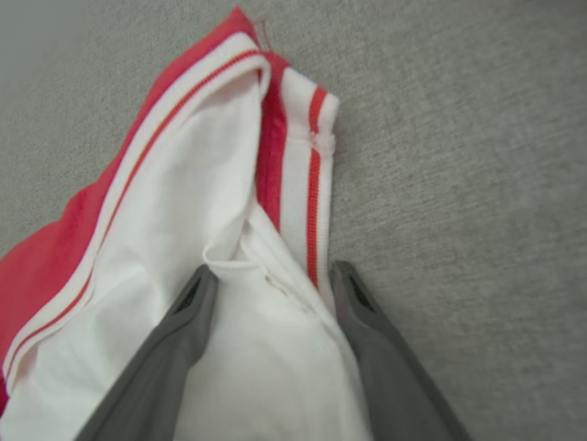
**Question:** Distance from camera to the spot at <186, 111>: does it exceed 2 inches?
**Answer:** Yes.

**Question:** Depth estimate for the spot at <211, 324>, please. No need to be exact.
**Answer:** 4 inches.

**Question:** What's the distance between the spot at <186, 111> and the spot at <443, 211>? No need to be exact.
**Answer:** 3 inches.

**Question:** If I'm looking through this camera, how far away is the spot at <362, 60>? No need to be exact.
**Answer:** 4 inches.

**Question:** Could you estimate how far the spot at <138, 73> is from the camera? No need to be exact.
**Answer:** 6 inches.

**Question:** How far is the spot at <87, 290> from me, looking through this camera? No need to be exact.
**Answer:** 4 inches.

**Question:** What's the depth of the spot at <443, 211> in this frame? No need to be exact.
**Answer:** 3 inches.

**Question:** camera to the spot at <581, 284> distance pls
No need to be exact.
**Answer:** 3 inches.

